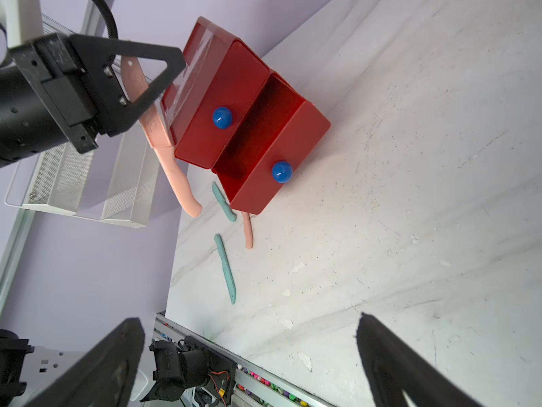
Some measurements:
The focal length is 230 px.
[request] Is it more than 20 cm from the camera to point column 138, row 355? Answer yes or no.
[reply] no
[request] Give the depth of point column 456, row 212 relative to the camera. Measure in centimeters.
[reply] 29.5 cm
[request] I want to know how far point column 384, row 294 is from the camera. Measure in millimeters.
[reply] 322 mm
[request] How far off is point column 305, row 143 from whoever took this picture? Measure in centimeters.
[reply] 34.3 cm
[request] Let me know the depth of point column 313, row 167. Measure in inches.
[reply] 17.6 in
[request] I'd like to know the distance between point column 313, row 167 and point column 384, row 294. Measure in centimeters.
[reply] 22.7 cm
